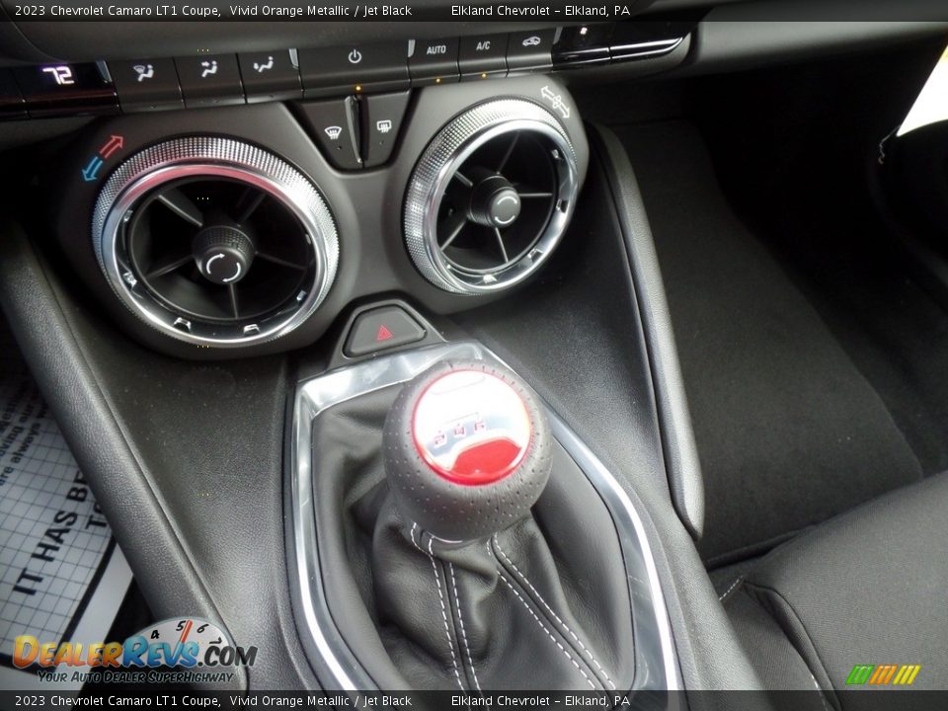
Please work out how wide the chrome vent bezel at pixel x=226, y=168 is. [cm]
9.5 cm
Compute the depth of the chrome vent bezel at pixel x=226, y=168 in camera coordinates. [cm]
37.1 cm
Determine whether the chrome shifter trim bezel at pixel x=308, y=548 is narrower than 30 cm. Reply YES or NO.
YES
